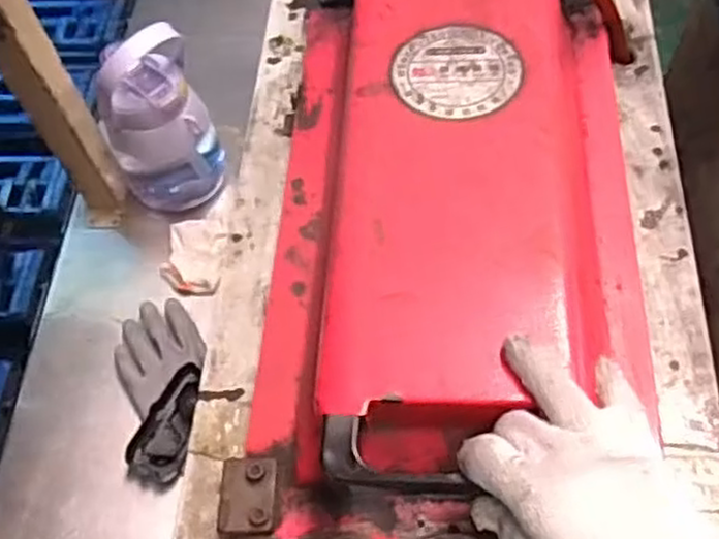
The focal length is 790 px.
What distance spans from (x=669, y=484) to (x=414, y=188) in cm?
24.9

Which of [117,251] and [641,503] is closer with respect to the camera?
[641,503]

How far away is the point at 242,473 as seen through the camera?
522 mm

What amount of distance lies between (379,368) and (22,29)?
462 millimetres

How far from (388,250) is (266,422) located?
15.5 cm

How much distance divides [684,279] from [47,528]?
0.603m

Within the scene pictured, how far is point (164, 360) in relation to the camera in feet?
2.587

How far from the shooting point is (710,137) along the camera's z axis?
79.9cm

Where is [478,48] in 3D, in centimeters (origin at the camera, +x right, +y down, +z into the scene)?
(9.2, -17.1, 60.4)

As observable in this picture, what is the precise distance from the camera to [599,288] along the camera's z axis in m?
0.579

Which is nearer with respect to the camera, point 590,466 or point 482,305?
point 590,466

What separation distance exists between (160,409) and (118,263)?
0.645ft

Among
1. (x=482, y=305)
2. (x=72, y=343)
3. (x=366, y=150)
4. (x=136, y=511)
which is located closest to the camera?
(x=482, y=305)

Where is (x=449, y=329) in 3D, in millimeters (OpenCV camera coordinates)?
(56, 37, 485)

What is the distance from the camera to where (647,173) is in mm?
694

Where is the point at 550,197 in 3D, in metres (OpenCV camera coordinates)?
(0.131, -0.049, 0.537)

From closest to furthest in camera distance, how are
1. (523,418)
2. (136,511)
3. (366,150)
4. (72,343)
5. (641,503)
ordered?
(641,503) < (523,418) < (366,150) < (136,511) < (72,343)

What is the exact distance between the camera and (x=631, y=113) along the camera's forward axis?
0.735m

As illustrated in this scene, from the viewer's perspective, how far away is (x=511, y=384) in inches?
17.98

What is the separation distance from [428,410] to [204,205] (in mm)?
519

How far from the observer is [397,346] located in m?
0.481

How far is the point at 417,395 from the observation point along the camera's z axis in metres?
0.463

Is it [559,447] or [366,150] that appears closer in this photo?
[559,447]
